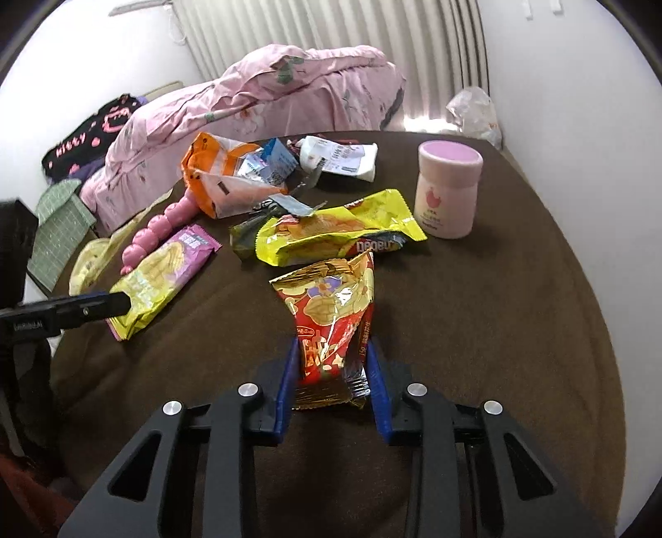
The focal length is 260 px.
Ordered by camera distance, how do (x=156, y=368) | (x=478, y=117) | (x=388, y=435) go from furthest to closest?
(x=478, y=117) > (x=156, y=368) > (x=388, y=435)

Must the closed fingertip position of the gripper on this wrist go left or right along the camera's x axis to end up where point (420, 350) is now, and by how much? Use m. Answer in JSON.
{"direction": "right", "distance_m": 0.047}

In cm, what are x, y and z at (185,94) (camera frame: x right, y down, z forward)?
(-48.3, -60.6, 58.2)

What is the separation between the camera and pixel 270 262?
16.5cm

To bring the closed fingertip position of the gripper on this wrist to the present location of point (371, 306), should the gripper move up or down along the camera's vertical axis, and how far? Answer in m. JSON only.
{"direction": "up", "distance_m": 0.023}

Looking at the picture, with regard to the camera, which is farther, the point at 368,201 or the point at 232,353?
the point at 368,201

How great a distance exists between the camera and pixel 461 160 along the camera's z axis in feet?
0.481

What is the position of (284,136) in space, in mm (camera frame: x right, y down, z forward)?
(-100, -301, 480)

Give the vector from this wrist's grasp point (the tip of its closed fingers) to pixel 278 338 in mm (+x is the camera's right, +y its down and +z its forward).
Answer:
(-33, 0, 20)

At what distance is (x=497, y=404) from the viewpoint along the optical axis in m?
0.062

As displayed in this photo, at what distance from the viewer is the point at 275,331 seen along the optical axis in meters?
0.153

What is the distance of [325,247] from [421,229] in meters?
0.076

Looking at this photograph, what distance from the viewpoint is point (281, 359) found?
95 millimetres

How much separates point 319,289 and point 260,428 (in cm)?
7.6

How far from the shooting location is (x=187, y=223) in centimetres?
26.3

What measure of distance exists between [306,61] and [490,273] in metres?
0.521

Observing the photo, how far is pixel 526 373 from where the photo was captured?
106 millimetres

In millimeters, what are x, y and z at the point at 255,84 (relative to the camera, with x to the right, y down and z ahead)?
(-158, -403, 405)

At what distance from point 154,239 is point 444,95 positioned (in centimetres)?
224.4

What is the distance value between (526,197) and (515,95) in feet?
4.572

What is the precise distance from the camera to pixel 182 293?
0.187 metres

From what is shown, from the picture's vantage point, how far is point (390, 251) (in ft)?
0.609

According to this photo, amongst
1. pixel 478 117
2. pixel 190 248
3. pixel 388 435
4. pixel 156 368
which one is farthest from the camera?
pixel 478 117

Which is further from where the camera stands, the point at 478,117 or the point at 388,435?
the point at 478,117

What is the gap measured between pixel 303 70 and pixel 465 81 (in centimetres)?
186.6

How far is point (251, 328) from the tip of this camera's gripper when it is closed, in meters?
0.059

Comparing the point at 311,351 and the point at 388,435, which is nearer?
the point at 388,435
